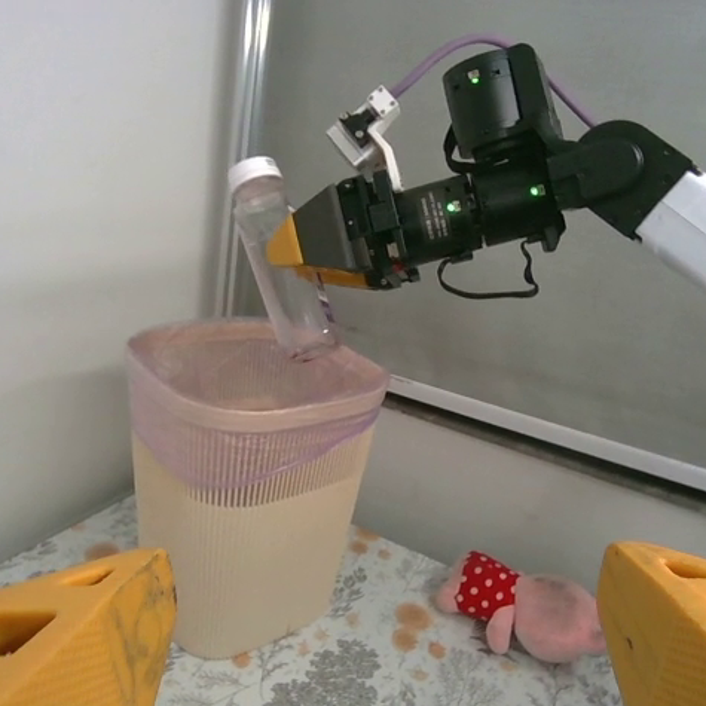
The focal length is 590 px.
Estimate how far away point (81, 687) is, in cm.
6.8
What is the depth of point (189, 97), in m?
0.839
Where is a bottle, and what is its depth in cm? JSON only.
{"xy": [296, 300], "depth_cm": 46.3}
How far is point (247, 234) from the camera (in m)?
0.454
